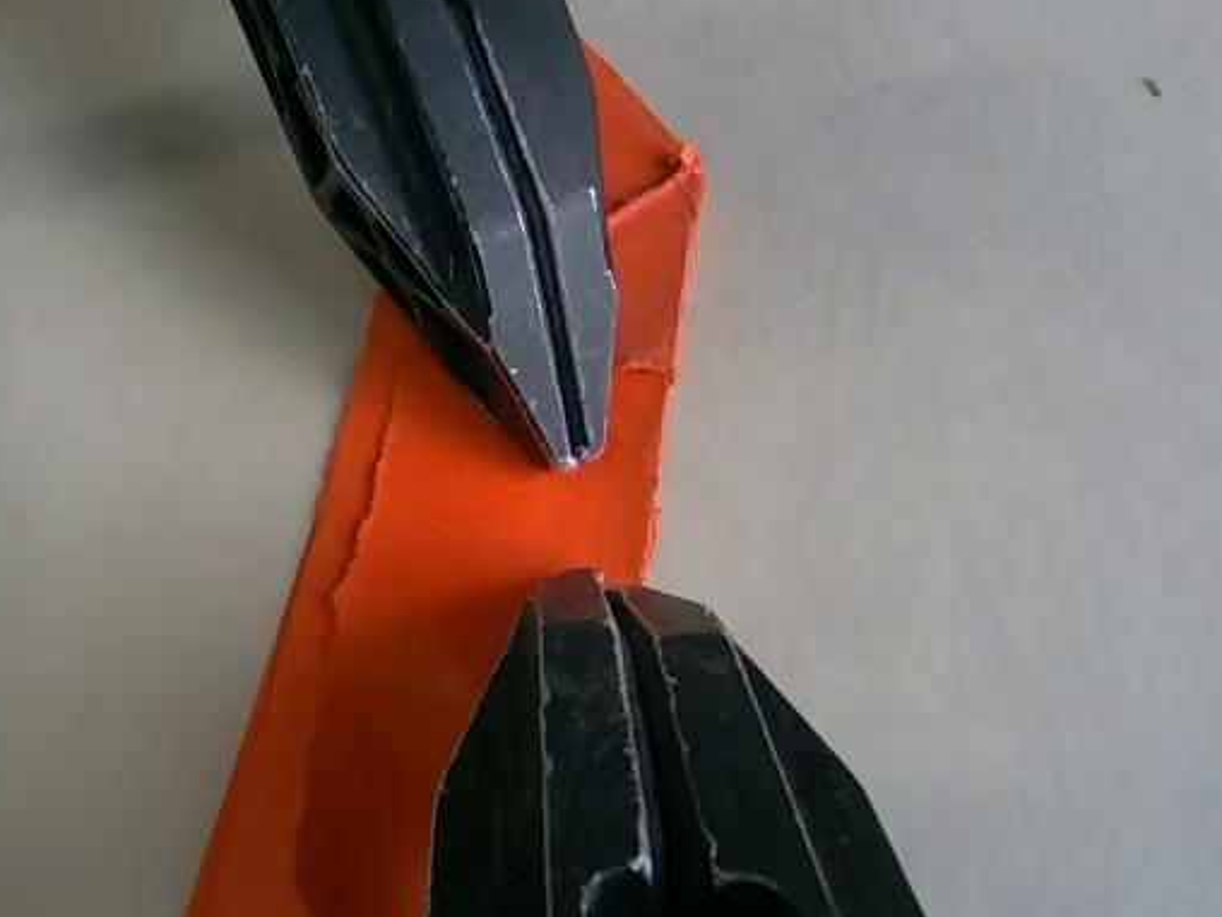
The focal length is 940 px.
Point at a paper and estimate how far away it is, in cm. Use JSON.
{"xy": [475, 574], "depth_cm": 11.0}
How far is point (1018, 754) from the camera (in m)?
0.102
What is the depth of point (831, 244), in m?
0.131
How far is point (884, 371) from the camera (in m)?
0.123
